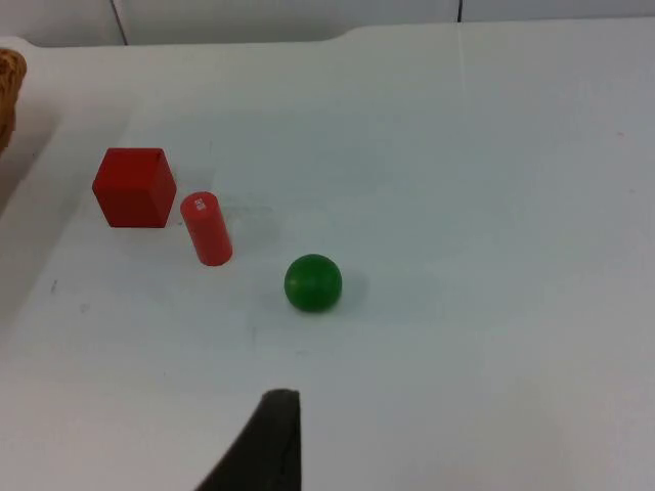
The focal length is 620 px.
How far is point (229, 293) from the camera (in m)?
0.493
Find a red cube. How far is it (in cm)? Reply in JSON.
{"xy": [135, 188], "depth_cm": 50.5}
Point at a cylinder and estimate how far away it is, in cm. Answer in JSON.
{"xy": [201, 210], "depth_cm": 46.9}
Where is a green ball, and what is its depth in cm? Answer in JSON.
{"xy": [312, 278], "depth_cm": 45.3}
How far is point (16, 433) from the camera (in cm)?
42.7
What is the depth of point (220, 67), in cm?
69.8
